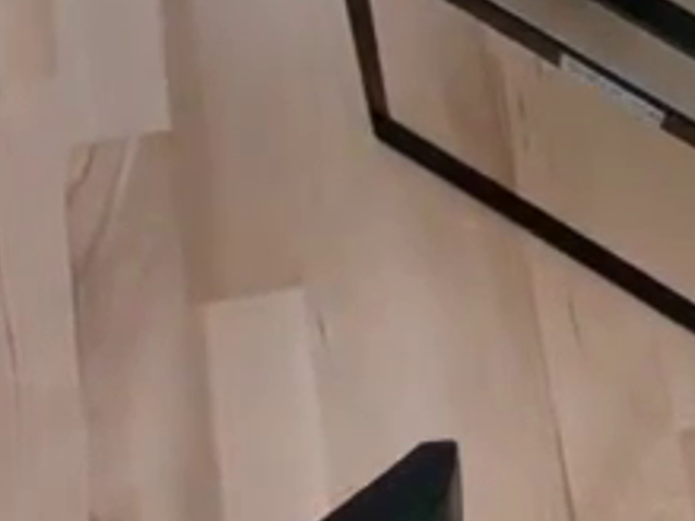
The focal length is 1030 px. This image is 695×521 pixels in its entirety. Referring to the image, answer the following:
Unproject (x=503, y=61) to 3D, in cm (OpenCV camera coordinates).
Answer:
(7.0, -8.8, 45.4)

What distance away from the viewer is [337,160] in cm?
44.9

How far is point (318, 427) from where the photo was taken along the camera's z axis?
0.414 metres

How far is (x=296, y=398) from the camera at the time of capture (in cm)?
41.9

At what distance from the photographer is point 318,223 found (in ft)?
1.447

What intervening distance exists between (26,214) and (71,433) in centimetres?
9.5

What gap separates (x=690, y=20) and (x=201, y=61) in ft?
0.865

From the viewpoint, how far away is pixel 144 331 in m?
0.435

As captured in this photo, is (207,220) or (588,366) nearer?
(588,366)

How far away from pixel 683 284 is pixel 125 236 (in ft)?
0.763

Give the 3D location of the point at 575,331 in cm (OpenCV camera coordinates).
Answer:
(9.4, 2.9, 41.3)

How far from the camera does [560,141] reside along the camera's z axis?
43.9 cm

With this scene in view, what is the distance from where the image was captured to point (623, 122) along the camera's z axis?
439 mm

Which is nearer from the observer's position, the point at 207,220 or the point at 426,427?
the point at 426,427

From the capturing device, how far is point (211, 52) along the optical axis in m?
0.472

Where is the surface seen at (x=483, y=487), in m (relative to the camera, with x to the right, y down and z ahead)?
(0.054, 0.089, 0.398)

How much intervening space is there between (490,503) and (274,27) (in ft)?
0.750

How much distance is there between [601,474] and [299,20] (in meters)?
0.238

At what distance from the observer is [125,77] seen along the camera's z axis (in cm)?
47.2
